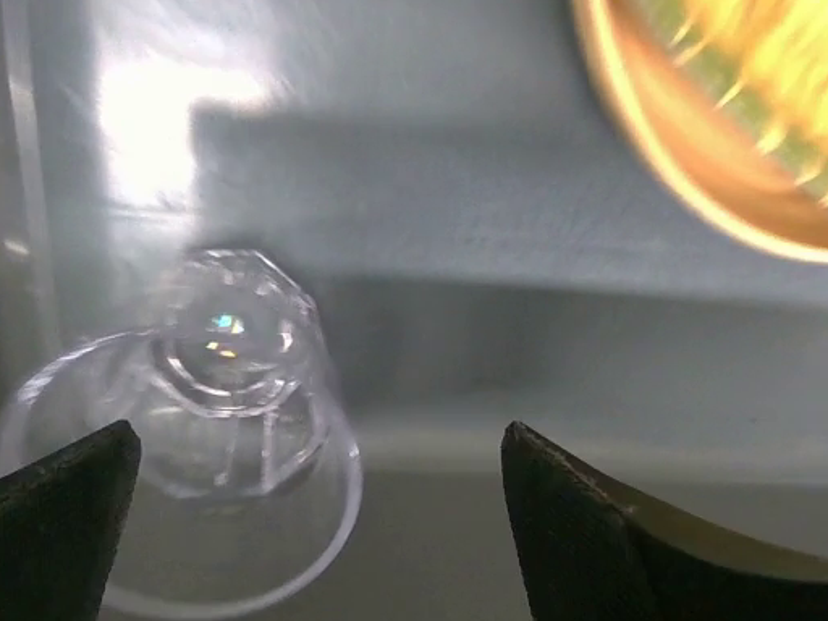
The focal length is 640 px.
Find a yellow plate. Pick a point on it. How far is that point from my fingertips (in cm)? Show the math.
Where the fingertips would meet: at (315, 429), depth ≈ 14.9 cm
Yellow plate: at (691, 146), depth ≈ 17.5 cm
Forward = object depth − fingertip depth = 17.5 − 14.9 = 2.6 cm
Right of the fingertips ≈ 10.3 cm
Down from the fingertips ≈ -7.6 cm
Distance = √(forward² + right² + down²) = √(2.6² + 10.3² + (-7.6)²) = 13.1 cm
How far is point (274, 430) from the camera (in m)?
0.246
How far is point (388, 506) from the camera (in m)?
0.234
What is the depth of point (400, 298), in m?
0.227
